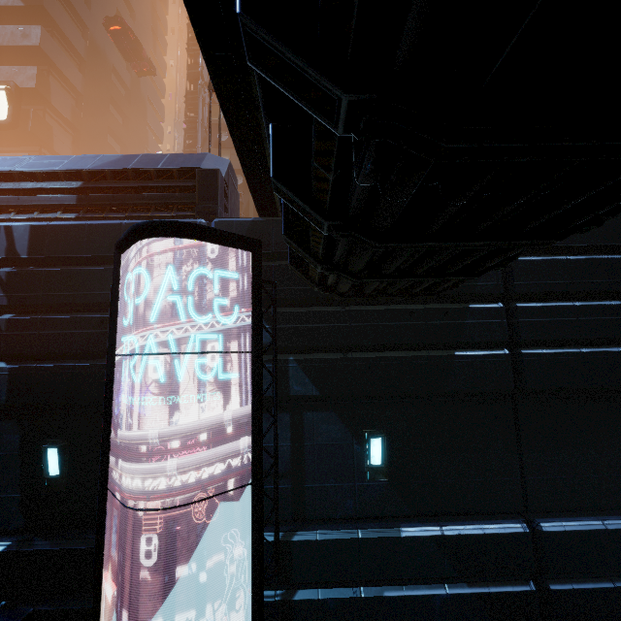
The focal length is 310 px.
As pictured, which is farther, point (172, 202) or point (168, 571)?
point (172, 202)

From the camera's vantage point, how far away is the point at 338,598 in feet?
17.7

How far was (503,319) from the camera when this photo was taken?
6.12m

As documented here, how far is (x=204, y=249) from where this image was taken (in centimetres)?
629

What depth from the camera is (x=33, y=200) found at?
679 centimetres

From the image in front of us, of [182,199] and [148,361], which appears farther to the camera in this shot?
[182,199]

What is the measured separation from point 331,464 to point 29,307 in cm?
662

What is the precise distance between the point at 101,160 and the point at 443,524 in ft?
35.0

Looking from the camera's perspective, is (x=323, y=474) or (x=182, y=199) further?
(x=182, y=199)

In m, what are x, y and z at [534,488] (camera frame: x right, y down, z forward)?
(4.25, 3.38, 5.90)

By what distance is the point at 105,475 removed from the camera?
17.1ft

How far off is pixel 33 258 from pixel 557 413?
1081cm

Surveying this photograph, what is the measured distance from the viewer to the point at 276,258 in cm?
641

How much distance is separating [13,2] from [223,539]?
33.6 m

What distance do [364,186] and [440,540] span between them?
20.8ft

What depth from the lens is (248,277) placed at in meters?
6.17

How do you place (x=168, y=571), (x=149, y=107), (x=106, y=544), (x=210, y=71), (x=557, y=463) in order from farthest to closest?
1. (x=149, y=107)
2. (x=557, y=463)
3. (x=168, y=571)
4. (x=106, y=544)
5. (x=210, y=71)

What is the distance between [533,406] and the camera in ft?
20.0

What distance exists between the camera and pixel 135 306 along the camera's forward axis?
6.14m

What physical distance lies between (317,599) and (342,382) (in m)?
3.71

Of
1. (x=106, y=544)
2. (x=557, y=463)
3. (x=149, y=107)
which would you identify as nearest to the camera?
(x=106, y=544)

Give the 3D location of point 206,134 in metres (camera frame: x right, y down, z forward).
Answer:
(-6.24, -10.54, 18.58)

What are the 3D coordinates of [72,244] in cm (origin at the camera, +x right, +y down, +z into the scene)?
(-477, -133, 621)
